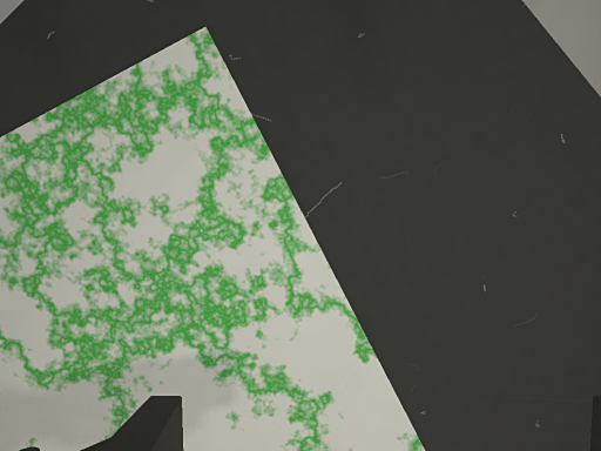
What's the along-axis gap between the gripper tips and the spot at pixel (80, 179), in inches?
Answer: about 3.7 in
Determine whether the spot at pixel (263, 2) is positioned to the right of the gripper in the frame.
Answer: no
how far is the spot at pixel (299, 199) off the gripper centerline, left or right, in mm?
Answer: left 23 mm
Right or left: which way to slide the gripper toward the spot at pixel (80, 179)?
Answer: left
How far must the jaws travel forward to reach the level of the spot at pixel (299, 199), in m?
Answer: about 0.097 m
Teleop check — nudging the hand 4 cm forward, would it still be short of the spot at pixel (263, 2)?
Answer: yes
